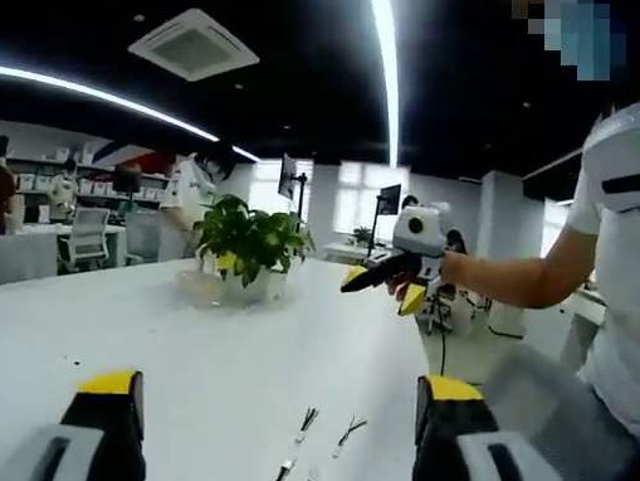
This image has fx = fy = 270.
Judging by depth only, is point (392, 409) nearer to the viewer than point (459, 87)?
Yes

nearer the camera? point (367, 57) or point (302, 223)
Point (302, 223)

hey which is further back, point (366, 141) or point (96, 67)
Point (366, 141)

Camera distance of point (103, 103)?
About 3.10 m

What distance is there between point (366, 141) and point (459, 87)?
About 2.45 m

